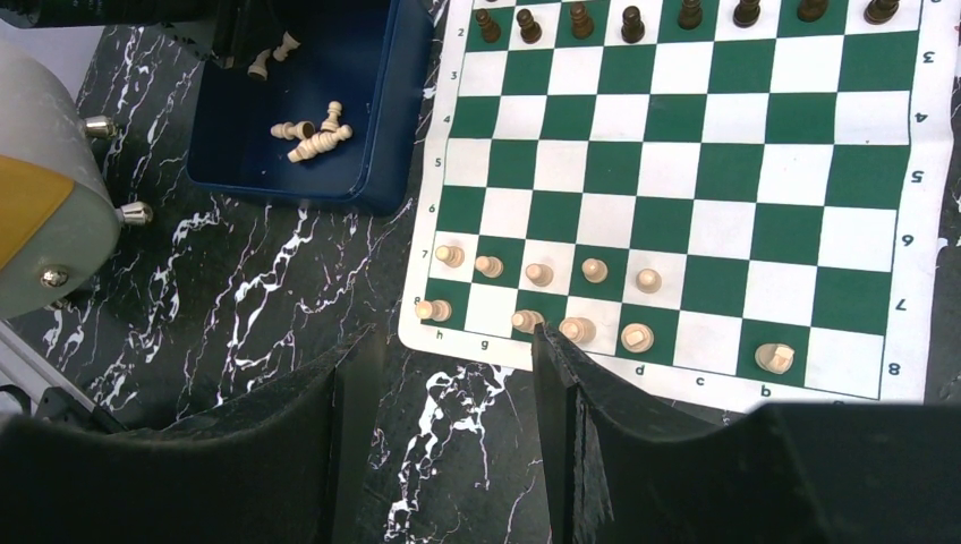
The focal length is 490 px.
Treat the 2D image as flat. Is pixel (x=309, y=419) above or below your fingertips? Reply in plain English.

Pixel (x=309, y=419) appears below the fingertips in the 2D image.

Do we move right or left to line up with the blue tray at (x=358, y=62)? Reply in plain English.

Easy: left.

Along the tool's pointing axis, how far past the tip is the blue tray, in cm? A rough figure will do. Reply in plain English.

Something like 34 centimeters.

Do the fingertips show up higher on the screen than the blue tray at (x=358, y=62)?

No.

